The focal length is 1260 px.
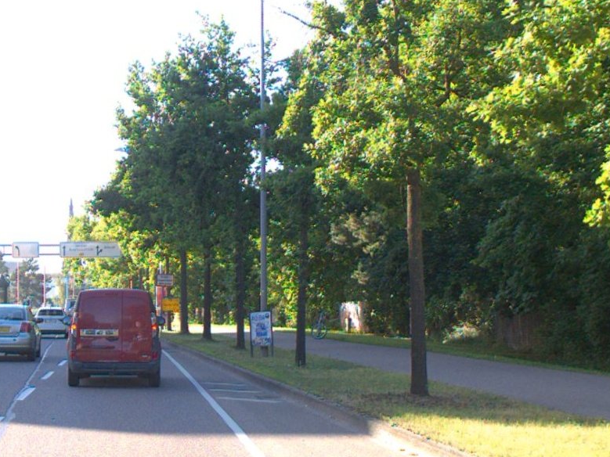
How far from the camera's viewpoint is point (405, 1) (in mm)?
18524

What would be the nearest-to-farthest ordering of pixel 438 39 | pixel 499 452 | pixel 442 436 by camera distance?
1. pixel 499 452
2. pixel 442 436
3. pixel 438 39

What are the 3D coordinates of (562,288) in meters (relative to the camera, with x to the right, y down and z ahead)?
(6.08, 1.39, 31.03)

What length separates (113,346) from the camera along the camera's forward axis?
22486mm

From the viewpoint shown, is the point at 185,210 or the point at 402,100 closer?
the point at 402,100

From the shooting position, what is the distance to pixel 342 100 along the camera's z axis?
19.1 metres

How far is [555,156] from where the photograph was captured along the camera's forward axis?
85.6 ft

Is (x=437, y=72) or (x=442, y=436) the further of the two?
(x=437, y=72)

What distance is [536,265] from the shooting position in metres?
29.4

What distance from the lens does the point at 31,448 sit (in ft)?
43.5

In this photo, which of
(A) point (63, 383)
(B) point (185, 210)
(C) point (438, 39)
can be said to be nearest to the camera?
(C) point (438, 39)

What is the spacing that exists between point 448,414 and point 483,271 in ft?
67.0

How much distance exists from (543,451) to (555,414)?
4457 mm

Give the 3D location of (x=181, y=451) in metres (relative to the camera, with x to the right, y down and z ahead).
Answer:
(-1.30, 2.25, 13.27)

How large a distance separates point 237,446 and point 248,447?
13 cm

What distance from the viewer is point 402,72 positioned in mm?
19010

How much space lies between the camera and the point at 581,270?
2943 cm

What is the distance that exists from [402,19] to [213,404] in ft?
20.4

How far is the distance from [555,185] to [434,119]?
11.5 metres

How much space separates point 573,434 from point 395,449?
2.13 m

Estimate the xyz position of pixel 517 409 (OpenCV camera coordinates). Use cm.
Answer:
(289, 237, 1774)

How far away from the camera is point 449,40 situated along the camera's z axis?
53.6 ft

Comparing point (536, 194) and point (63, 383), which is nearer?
point (63, 383)
